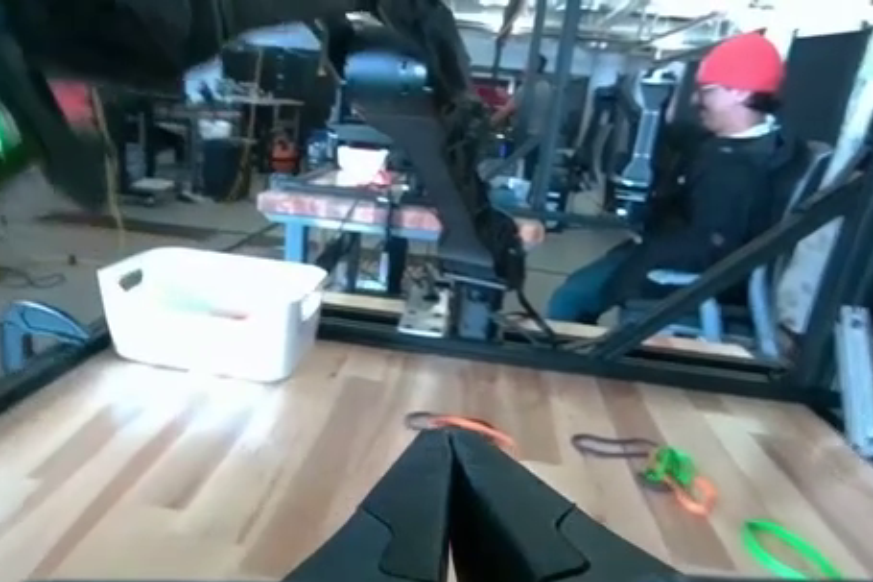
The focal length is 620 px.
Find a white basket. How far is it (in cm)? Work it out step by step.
Pixel: (244, 339)
Edge pixels: (102, 295), (315, 328)
Size in the image = √((315 - 102)² + (328 - 295)²) = 216 px
Physical size ≈ 20.0 cm
Distance = focal length × physical size / size in the image = 620 × 20.0 / 216 = 57.4 cm
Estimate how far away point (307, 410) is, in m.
0.54
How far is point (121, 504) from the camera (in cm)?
39.7
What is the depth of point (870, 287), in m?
0.61
